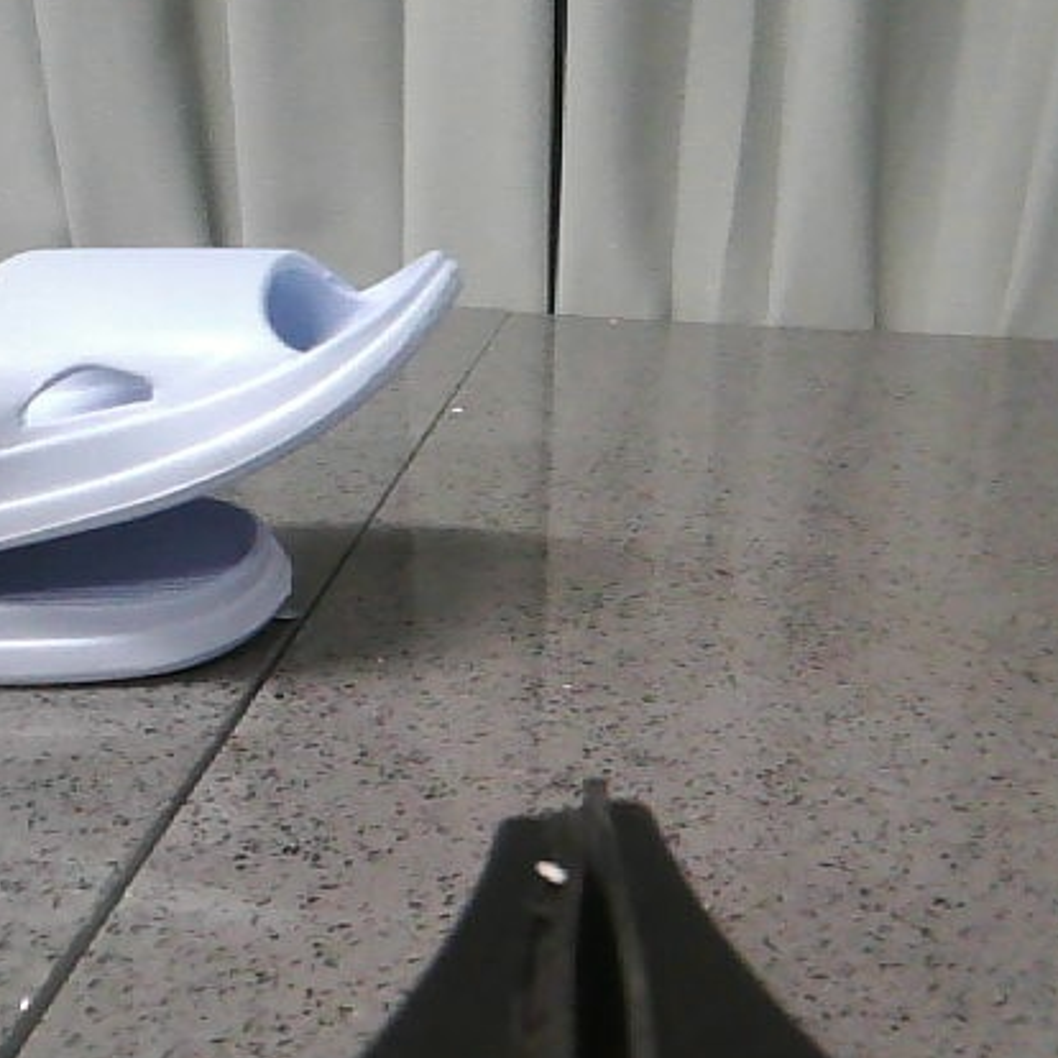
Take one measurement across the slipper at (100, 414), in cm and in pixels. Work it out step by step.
True span ≈ 11.8 cm
Edges: (100, 251), (100, 678)
Span in pixels = 678 − 251 = 427 px
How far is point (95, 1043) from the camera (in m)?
0.222
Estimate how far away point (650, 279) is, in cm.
73.8
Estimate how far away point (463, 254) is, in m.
0.740
